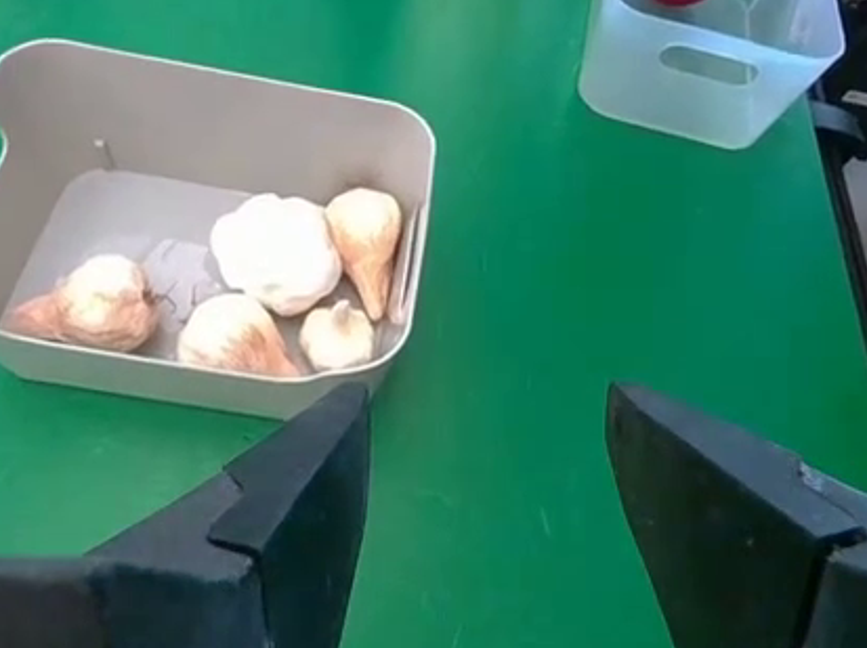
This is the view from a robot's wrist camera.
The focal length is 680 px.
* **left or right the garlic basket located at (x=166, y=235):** left
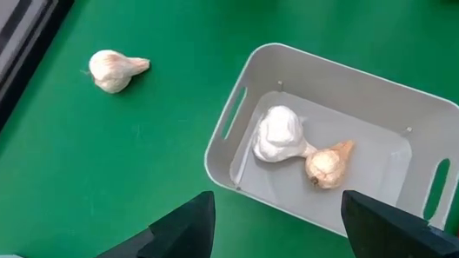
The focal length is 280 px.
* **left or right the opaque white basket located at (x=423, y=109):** right
